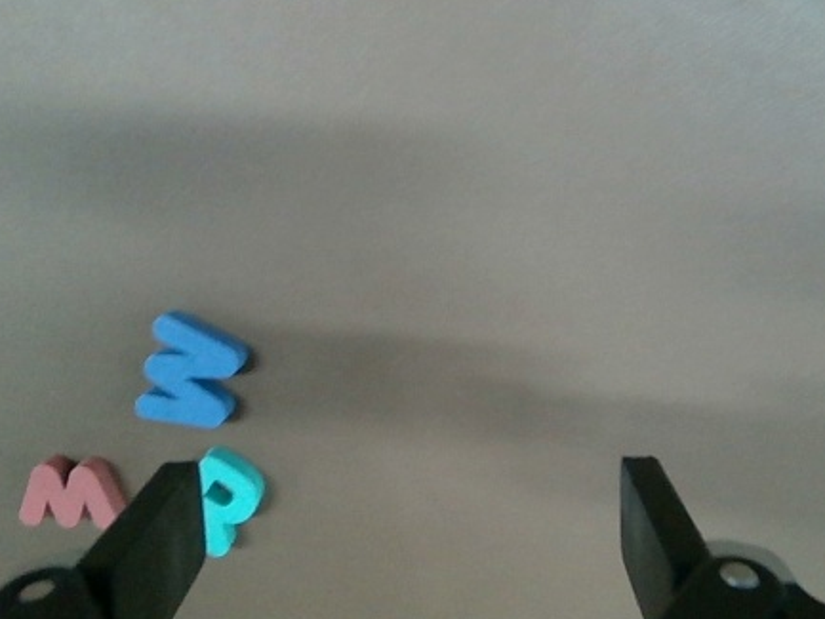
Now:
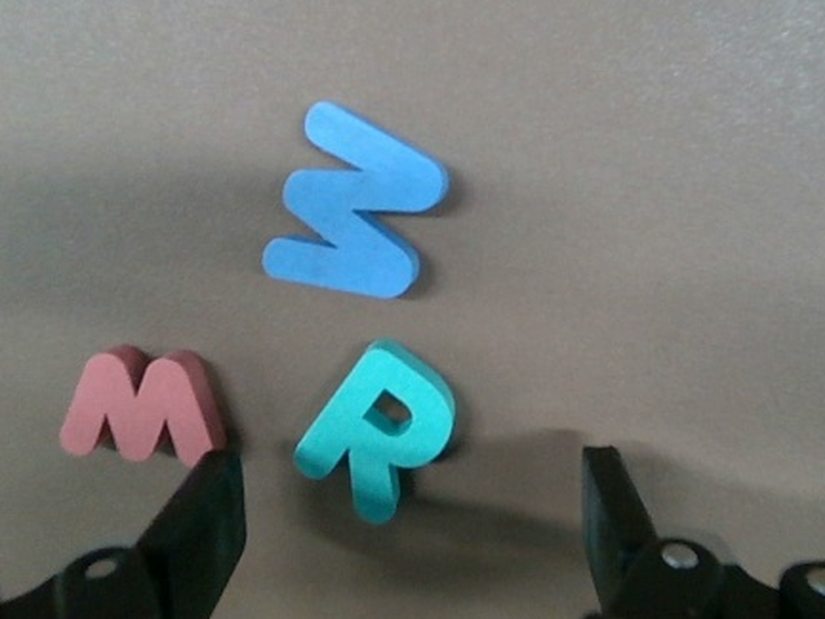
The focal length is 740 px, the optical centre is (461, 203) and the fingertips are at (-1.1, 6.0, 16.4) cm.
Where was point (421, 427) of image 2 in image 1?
[239, 500]
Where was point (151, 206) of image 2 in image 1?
[62, 374]
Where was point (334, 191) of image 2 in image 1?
[173, 367]
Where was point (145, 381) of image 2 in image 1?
[70, 480]
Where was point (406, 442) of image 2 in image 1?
[231, 509]
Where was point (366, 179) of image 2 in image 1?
[192, 360]
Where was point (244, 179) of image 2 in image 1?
[120, 357]
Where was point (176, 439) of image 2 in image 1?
[92, 512]
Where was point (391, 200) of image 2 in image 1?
[208, 372]
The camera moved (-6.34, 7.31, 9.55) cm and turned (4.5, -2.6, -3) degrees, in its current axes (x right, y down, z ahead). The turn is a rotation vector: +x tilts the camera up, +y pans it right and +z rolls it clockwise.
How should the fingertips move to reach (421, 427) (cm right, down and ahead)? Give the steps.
Same point in image 1: (239, 500)
Lens distortion: small
With the camera's turn undone = (239, 500) rotated by (-4.5, 2.6, 3) degrees = (251, 554)
Shift in x = 251 - 421 = -170 px
Pixels from centre = 251 - 461 = -210 px
Depth = (focal length × move right - pixels from centre × move ahead) / shift = (740 × (-6.34) - (-210) × 9.55) / (-170) = (-4691.6 - (-2005.5)) / (-170) = -2686.1 / (-170) = 15.8 cm
Right of the camera = (x - centre x) × depth / focal length = (421 - 461) × 15.8 / 740 = -0.9 cm
Down from the camera = (y - centre y) × depth / focal length = (427 - 203) × 15.8 / 740 = 4.8 cm
Offset = (right, down, depth) - fingertips = (-0.9, 4.8, 15.8) - (-1.1, 6.0, 16.4) = (0.2, -1.2, -0.6) cm
Between the fingers? maybe
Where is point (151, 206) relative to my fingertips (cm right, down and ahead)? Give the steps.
Same point in image 1: (62, 374)
Lens distortion: small
With the camera's turn undone = (62, 374) rotated by (-4.5, 2.6, 3) degrees = (87, 411)
Shift in y = 411 - 206 = 205 px
Pixels from centre = 411 - 203 = 208 px
Depth = (focal length × move down - pixels from centre × move ahead) / shift = (740 × 7.31 - 208 × 9.55) / 205 = (5409.4 - 1986.4) / 205 = 3423 / 205 = 16.7 cm
Right of the camera = (x - centre x) × depth / focal length = (151 - 461) × 16.7 / 740 = -7.0 cm
Down from the camera = (y - centre y) × depth / focal length = (206 - 203) × 16.7 / 740 = 0.1 cm
Offset = (right, down, depth) - fingertips = (-7.0, 0.1, 16.7) - (-1.1, 6.0, 16.4) = (-5.9, -5.9, 0.3) cm
Between the fingers? no
